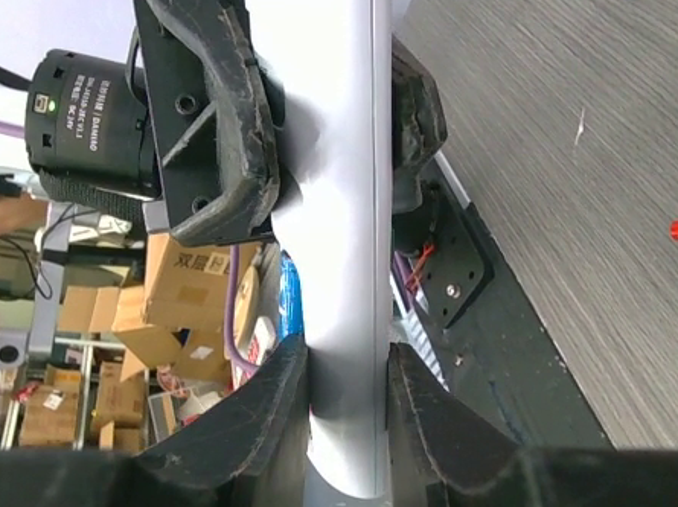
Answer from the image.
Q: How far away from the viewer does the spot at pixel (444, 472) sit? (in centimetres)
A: 6.6
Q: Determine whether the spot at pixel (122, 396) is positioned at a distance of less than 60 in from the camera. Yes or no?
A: no
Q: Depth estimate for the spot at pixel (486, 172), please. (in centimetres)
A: 45.4
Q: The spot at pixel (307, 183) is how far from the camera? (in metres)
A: 0.112
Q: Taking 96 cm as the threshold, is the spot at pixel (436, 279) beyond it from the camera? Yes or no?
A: no
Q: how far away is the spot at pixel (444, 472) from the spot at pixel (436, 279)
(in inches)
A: 16.4
